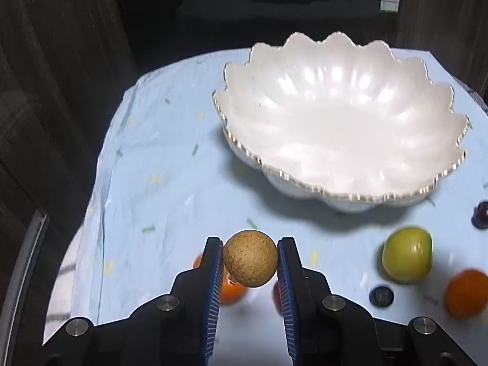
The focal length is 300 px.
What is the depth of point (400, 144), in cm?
32.8
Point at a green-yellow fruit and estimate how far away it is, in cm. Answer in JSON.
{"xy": [406, 256], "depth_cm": 20.8}
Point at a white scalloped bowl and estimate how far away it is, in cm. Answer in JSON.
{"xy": [347, 125], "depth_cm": 35.4}
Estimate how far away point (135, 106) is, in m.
0.408
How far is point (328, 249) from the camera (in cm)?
26.0
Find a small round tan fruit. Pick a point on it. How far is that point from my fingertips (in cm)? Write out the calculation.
Where the fingertips would meet: at (249, 249), depth ≈ 13.1 cm
Small round tan fruit: at (249, 251), depth ≈ 10.9 cm
Forward = object depth − fingertip depth = 10.9 − 13.1 = -2.2 cm
Right of the fingertips ≈ 0.0 cm
Down from the fingertips ≈ -0.5 cm
Total distance = √(forward² + right² + down²) = √((-2.2)² + 0.0² + (-0.5)²) = 2.3 cm
